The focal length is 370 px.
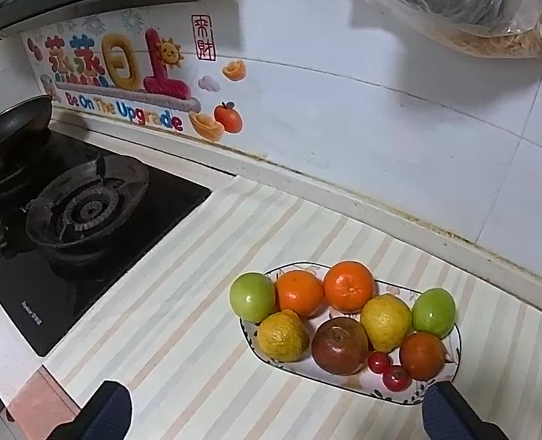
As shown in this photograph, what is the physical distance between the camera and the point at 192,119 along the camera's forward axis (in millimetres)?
675

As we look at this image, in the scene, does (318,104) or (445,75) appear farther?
(318,104)

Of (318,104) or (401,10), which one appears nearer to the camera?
(401,10)

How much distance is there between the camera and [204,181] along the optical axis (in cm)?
67.2

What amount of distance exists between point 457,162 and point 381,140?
10.6 centimetres

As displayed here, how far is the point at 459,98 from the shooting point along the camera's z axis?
14.55 inches

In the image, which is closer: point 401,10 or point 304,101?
point 401,10

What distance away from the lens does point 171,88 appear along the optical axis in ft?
2.120

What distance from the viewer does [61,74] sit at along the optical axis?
0.837 metres

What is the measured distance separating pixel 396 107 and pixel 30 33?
1000 mm

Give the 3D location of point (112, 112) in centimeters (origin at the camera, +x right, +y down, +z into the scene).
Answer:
(-38.4, -27.6, 81.7)

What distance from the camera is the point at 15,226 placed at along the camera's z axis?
0.633 m

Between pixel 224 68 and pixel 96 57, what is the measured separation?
0.383 metres

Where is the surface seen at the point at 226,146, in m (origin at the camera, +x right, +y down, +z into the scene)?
(-0.082, -0.137, 0.668)

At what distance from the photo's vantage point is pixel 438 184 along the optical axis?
18.07 inches

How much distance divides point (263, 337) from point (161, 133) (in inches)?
21.05

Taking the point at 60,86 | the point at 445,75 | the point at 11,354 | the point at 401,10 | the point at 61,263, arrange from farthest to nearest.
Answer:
the point at 60,86, the point at 61,263, the point at 11,354, the point at 445,75, the point at 401,10

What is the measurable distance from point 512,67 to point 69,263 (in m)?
0.676

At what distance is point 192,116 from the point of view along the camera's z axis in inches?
26.28

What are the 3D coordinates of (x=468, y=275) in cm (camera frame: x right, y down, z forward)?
(29.5, 7.4, 48.8)

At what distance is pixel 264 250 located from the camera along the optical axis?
0.543 m

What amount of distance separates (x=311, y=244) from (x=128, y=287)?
0.918 ft

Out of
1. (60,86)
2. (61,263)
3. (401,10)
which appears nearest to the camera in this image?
(401,10)
